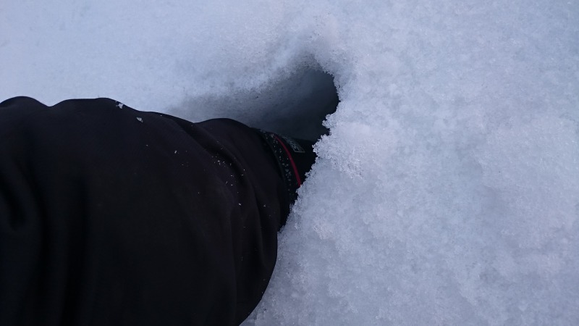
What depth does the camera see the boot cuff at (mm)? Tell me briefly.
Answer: 692 millimetres or so.
